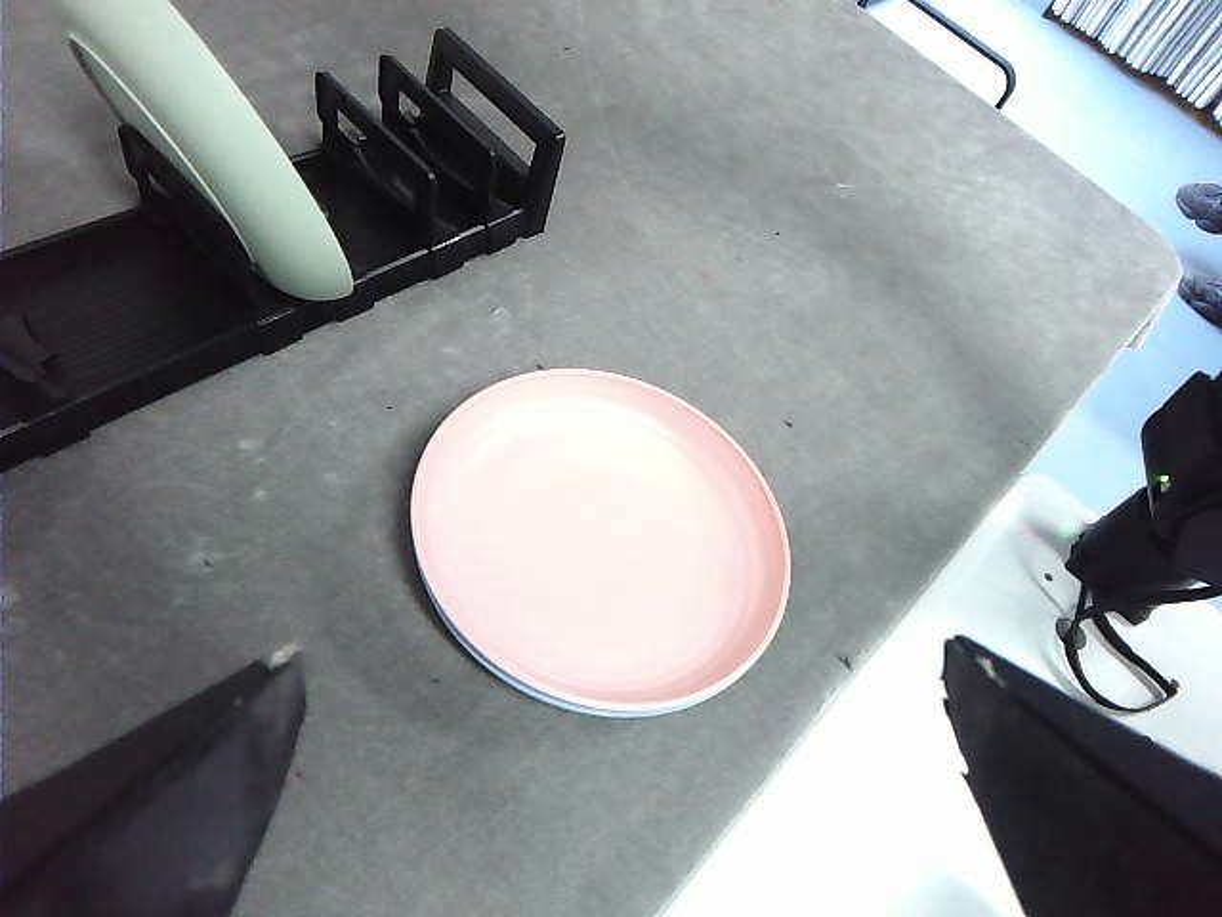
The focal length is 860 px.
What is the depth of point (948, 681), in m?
0.120
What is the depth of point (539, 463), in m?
0.488
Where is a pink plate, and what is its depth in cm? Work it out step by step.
Position in the image: (600, 533)
Edge pixels: (461, 405), (735, 679)
Size in the image = sqrt((735 - 461)^2 + (679 - 405)^2) = 387 px
Real size: about 20.1 cm
Depth = focal length * real size / size in the image = 860 * 20.1 / 387 = 44.7 cm
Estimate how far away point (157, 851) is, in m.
0.091
